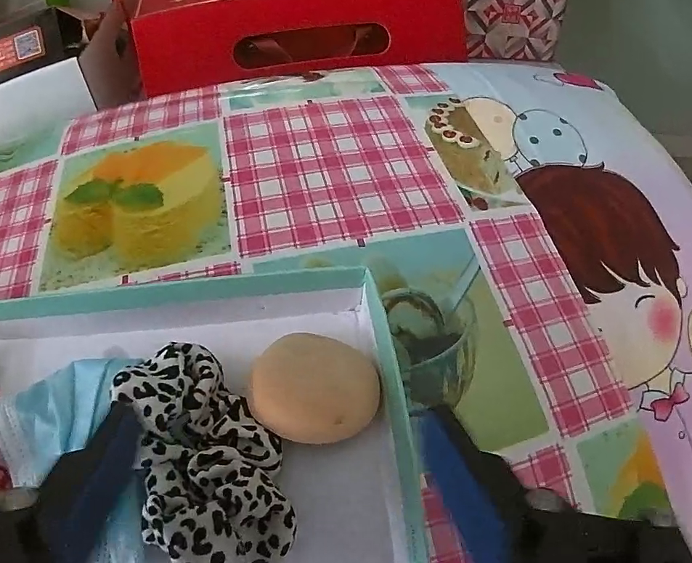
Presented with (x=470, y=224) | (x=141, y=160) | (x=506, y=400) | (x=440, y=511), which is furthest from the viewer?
(x=141, y=160)

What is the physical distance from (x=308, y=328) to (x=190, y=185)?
0.12m

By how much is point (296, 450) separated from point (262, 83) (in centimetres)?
25.8

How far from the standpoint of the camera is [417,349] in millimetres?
192

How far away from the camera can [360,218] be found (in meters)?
0.23

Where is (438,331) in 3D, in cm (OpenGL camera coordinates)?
(4.2, -2.2, -19.7)

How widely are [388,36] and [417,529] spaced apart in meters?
0.41

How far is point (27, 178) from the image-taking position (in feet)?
0.81

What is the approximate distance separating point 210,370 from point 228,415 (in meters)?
0.02

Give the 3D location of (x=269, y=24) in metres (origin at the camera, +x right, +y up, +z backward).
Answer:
(-0.062, 0.233, -0.352)

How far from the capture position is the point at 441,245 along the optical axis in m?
0.22

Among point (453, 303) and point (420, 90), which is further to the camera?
point (420, 90)

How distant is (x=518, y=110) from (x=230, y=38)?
9.93 inches

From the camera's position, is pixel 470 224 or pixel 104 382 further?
pixel 470 224

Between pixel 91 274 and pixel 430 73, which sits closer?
pixel 91 274

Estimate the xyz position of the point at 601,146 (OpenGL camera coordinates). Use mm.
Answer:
(185, 94, -270)

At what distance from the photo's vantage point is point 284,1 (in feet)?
1.13

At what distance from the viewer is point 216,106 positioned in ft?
0.93

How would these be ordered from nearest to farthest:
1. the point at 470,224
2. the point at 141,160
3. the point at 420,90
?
the point at 470,224, the point at 141,160, the point at 420,90

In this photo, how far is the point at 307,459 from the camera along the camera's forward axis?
0.527 ft

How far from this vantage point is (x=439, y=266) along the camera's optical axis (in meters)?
0.22

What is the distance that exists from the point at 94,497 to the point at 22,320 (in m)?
0.15

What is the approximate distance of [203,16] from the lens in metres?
0.33
